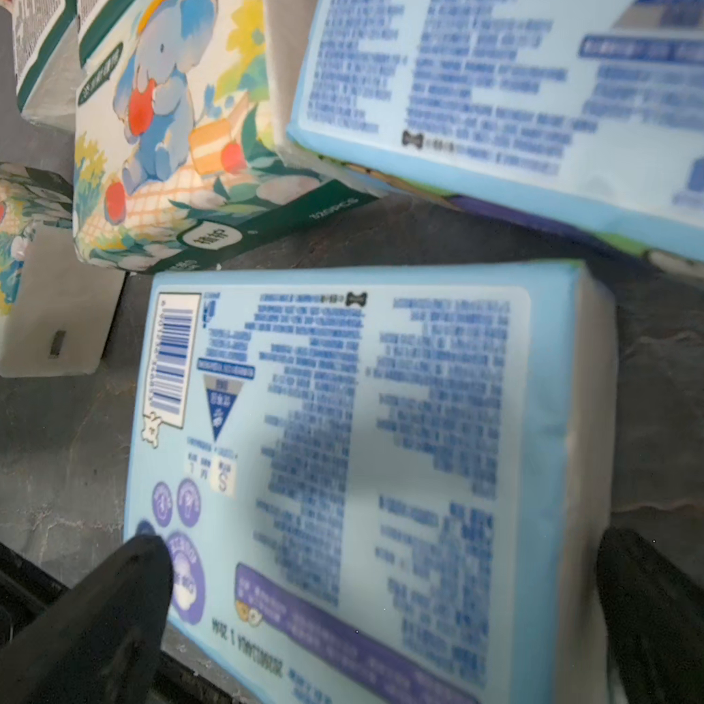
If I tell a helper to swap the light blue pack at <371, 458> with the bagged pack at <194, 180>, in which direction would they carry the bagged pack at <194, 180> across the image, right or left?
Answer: right
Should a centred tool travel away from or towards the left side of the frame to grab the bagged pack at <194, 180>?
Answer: towards
